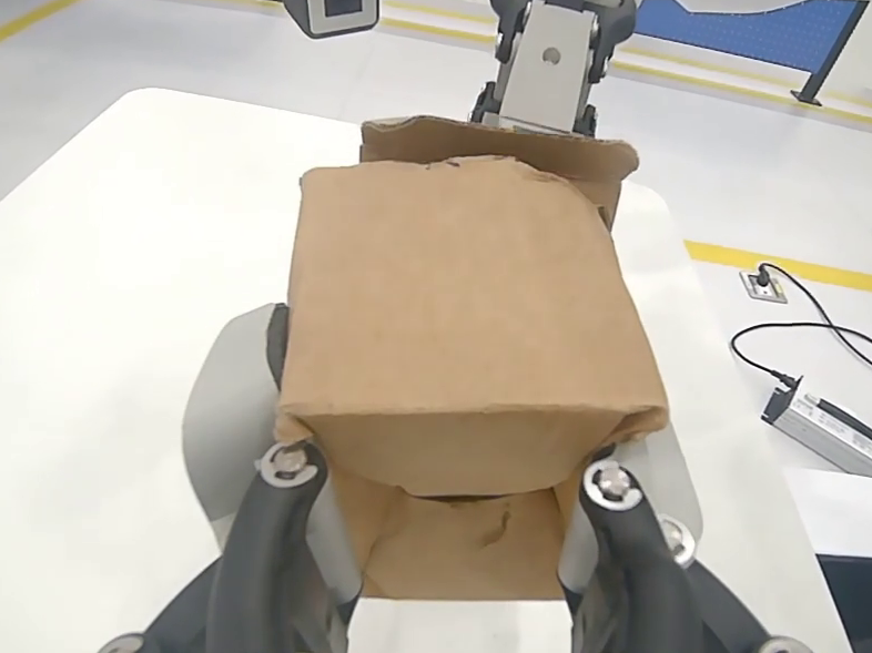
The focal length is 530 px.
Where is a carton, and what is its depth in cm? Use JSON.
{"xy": [468, 345], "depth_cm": 9.9}
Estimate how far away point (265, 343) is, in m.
0.109
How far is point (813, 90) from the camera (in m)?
2.886
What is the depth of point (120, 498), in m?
0.264
